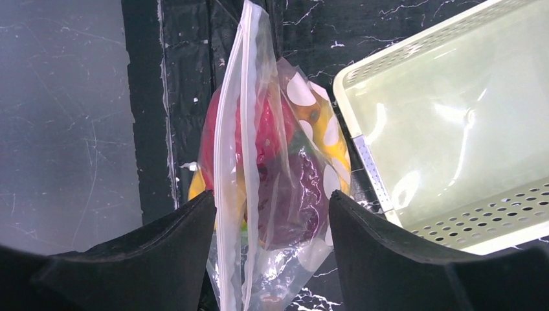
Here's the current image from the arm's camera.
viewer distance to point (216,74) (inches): 15
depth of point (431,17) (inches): 13
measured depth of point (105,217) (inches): 16
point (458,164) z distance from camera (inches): 13
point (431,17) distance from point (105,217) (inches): 20
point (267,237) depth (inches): 8
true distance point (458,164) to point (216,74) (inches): 13
